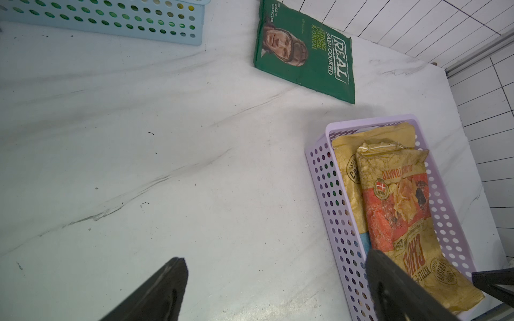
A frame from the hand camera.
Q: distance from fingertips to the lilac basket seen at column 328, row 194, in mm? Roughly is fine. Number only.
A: 238
